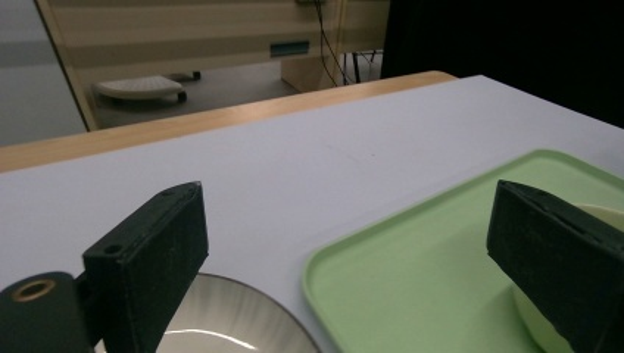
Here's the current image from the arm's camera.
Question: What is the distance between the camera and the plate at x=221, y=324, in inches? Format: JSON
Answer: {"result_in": 7.5}

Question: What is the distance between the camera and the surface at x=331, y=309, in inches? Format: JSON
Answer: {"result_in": 8.4}

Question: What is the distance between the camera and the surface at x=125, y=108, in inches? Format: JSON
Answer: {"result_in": 64.1}

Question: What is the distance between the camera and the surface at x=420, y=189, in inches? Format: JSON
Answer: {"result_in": 13.0}

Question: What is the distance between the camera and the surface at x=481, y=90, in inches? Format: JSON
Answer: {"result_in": 22.7}

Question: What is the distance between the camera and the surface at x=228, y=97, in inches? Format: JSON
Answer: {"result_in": 71.7}

